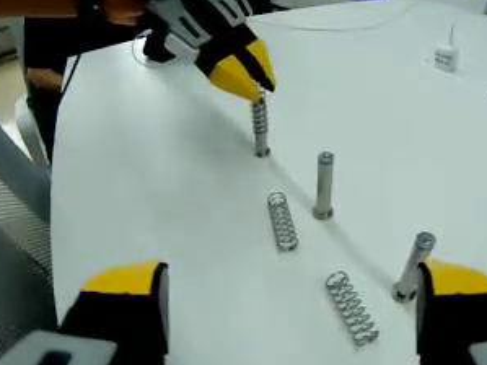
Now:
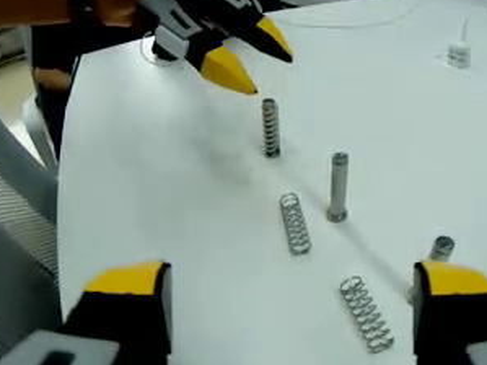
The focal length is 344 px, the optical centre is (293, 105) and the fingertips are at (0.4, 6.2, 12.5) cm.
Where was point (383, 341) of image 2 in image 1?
[368, 334]
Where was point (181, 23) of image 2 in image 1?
[191, 31]
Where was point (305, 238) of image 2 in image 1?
[292, 235]
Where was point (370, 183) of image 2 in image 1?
[358, 183]
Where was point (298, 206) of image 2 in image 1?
[286, 204]
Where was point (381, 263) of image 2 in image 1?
[367, 259]
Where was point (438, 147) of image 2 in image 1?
[425, 148]
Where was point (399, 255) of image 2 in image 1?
[384, 251]
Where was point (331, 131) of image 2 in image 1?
[320, 132]
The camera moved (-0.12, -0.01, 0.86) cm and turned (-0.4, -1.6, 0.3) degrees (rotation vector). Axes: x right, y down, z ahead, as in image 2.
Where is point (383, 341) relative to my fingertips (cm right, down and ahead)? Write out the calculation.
Same point in image 1: (368, 334)
Lens distortion: too large to triangulate
Depth ≈ 15.4 cm
Right of the camera ≈ 5.0 cm
Down from the camera ≈ 13.2 cm
Offset = (right, down, depth) - fingertips = (5.0, 13.2, 15.4) - (0.4, 6.2, 12.5) = (4.6, 7.0, 2.9) cm
Between the fingers? no
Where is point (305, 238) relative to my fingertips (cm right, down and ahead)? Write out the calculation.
Same point in image 1: (292, 235)
Lens distortion: small
Corrected for the turn = (292, 235) rotated by (0.4, 1.6, -0.3) degrees = (302, 232)
Shift in y = 232 - 238 = -6 px, too small to triangulate
Depth ≈ 23.1 cm
Right of the camera ≈ 0.8 cm
Down from the camera ≈ 9.4 cm
Offset = (right, down, depth) - fingertips = (0.8, 9.4, 23.1) - (0.4, 6.2, 12.5) = (0.4, 3.2, 10.6) cm
Between the fingers? no
